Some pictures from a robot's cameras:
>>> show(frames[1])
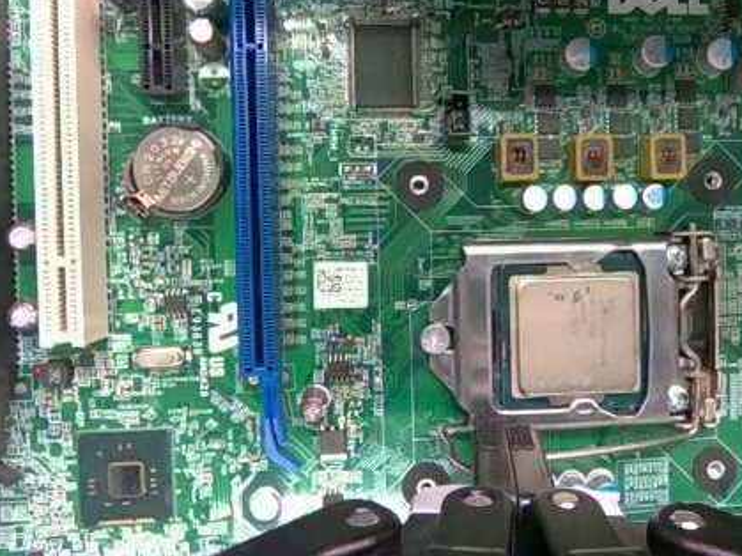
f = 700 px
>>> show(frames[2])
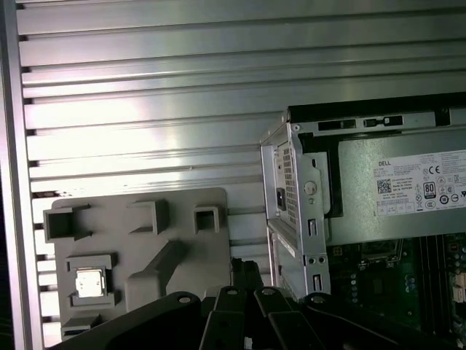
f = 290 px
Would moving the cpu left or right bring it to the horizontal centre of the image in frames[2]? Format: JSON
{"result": "right"}
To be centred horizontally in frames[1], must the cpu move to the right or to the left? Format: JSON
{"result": "left"}
